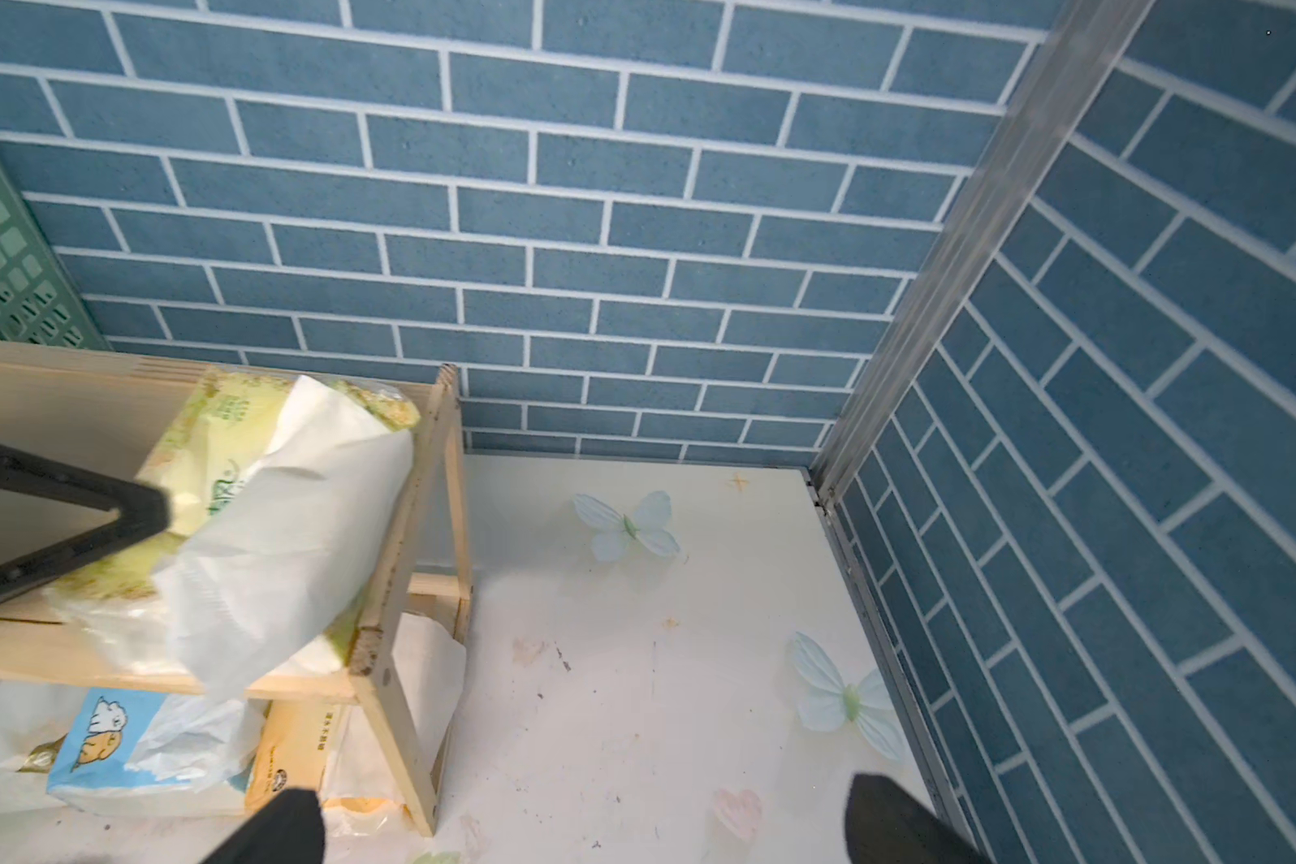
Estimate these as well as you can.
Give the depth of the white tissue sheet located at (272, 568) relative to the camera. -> 18.9 centimeters
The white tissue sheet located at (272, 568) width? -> 5.5 centimeters
